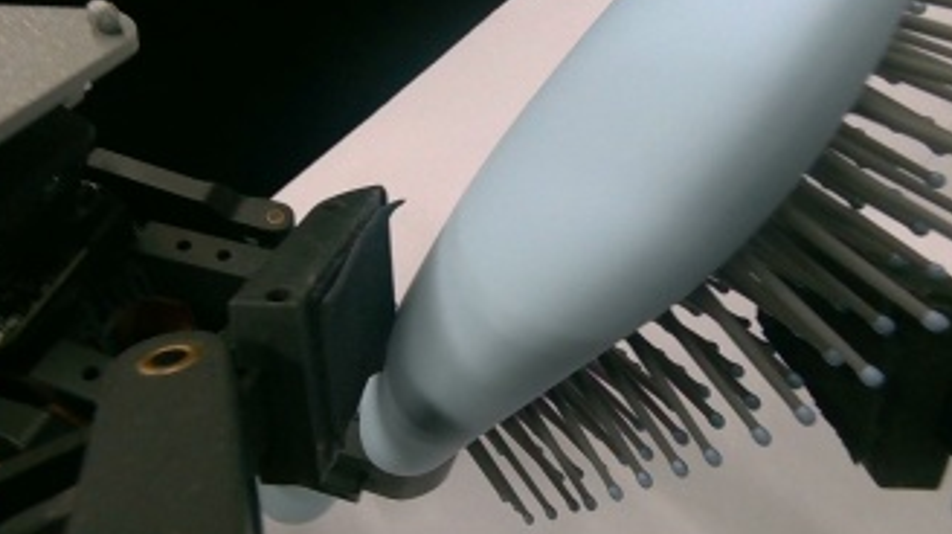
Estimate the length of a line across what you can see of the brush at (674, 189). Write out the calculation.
Physical span: about 5.0 cm
Edge pixels: (548, 82), (852, 339)
Span in the image = sqrt((852 - 548)^2 + (339 - 82)^2) = 398 px
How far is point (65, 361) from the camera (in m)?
0.13
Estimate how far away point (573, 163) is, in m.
0.07
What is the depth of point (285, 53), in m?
1.08
